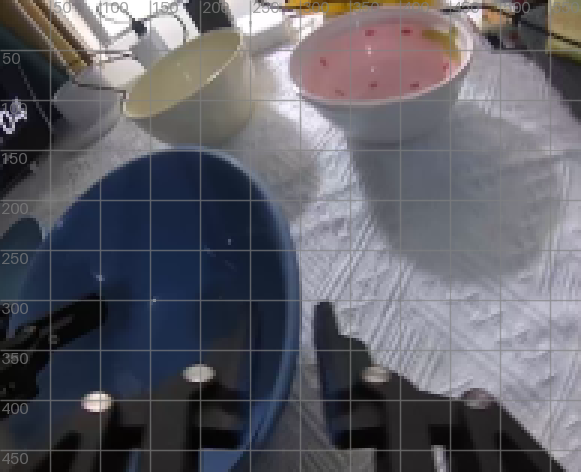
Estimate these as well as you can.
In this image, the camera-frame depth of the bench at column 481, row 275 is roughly 14.9 cm.
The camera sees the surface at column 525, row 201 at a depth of 15.6 cm.
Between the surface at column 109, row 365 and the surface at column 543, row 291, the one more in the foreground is the surface at column 543, row 291.
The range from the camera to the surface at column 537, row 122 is 17.4 cm.
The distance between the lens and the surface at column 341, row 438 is 6.7 cm.
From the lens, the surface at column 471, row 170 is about 17.9 cm away.
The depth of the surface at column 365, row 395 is 7.5 cm.
